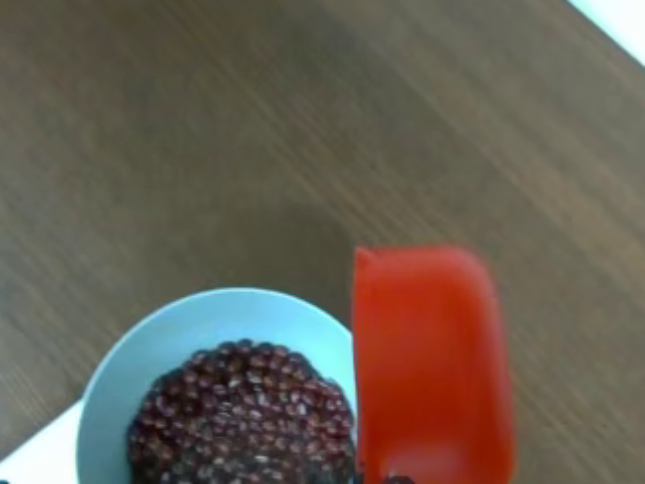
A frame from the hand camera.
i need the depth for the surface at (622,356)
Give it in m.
0.356 m
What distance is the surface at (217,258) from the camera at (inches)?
14.6 in
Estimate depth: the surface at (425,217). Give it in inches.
15.3 in
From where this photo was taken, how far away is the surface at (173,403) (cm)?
28.4 cm
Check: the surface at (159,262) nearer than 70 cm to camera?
yep
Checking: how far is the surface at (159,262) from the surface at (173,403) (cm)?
10.5 cm
